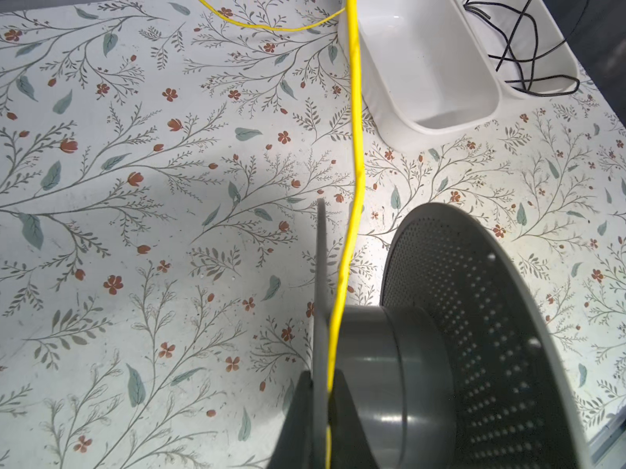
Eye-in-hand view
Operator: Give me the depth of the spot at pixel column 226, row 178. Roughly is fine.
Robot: The spot at pixel column 226, row 178 appears at a camera distance of 0.31 metres.
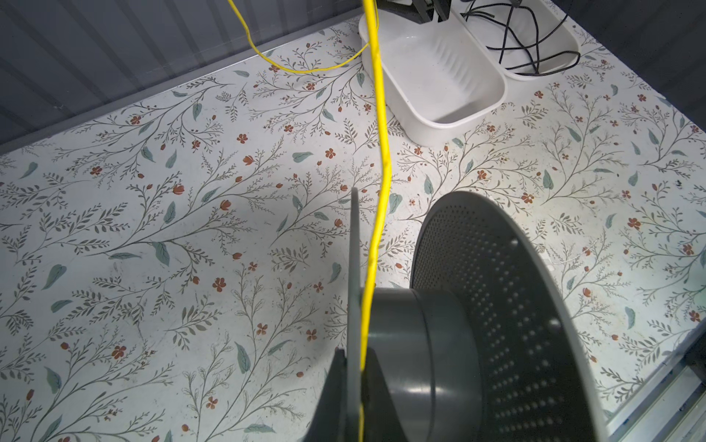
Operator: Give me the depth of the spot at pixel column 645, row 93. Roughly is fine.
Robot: The spot at pixel column 645, row 93 appears at a camera distance of 0.47 metres.
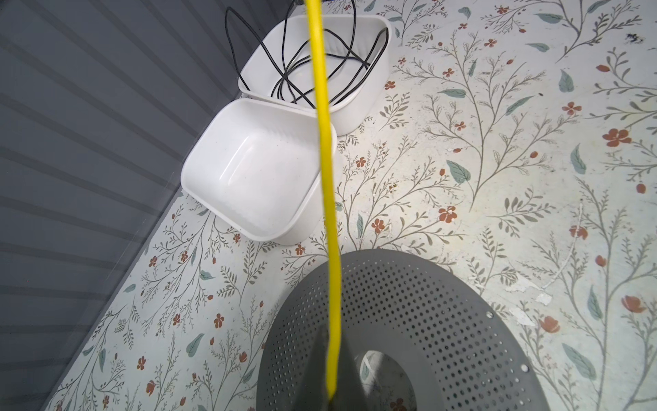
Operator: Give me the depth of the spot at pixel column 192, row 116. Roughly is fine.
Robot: The spot at pixel column 192, row 116 appears at a camera distance of 0.48 metres.
